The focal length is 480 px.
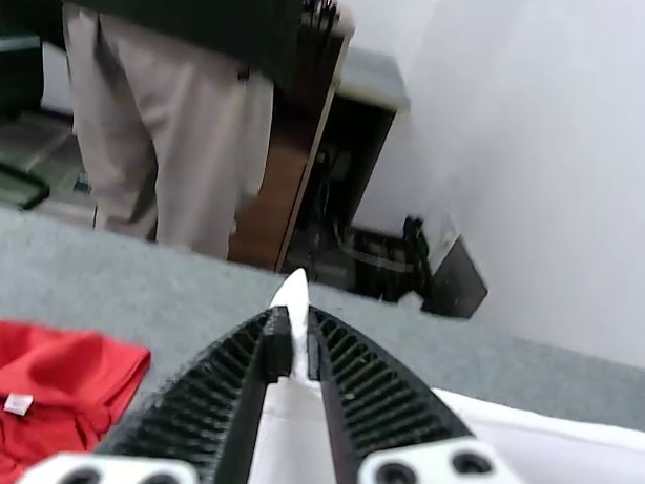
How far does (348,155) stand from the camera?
1325 mm

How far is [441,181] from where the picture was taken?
1.37 meters

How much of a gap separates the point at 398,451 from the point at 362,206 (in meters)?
1.40

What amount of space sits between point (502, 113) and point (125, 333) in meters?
0.94

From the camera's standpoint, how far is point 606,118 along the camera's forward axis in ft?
2.75

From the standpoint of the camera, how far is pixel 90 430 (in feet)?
1.34

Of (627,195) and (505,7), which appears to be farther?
(505,7)

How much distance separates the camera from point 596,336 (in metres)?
0.84

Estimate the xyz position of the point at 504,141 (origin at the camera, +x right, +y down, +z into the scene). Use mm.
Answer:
(413, -229, 1094)

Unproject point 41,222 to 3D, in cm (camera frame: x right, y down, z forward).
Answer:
(-37.3, -2.7, 62.9)

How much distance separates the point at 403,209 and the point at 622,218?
70.1cm

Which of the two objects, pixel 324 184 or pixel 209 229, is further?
pixel 324 184

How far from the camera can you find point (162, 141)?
77.5 centimetres

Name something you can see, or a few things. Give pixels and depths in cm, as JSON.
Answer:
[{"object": "red shirt", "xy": [63, 382], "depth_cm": 43.0}, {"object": "small white tag", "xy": [19, 404], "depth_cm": 38.8}]

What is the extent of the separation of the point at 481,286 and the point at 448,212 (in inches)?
10.04

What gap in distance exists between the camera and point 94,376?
17.84 inches

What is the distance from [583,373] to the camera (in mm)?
610

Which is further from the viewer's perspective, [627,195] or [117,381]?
[627,195]
